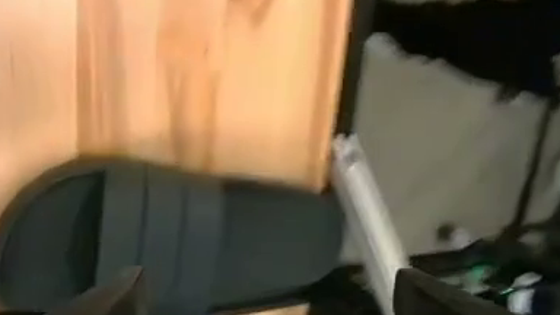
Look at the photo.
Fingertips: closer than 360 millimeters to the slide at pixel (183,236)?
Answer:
yes
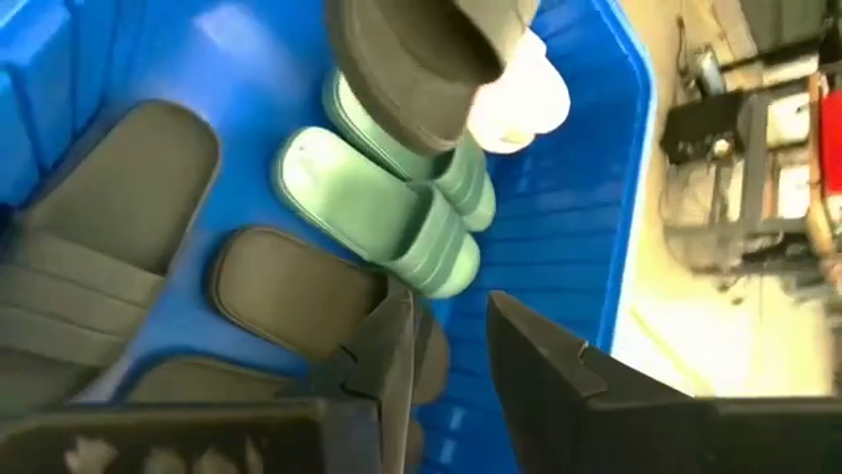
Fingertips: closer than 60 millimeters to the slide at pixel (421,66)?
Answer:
no
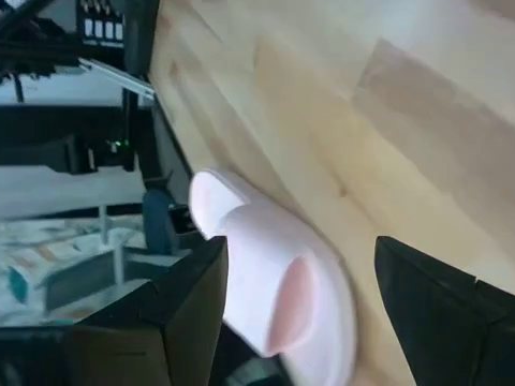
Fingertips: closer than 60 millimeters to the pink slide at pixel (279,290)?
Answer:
no
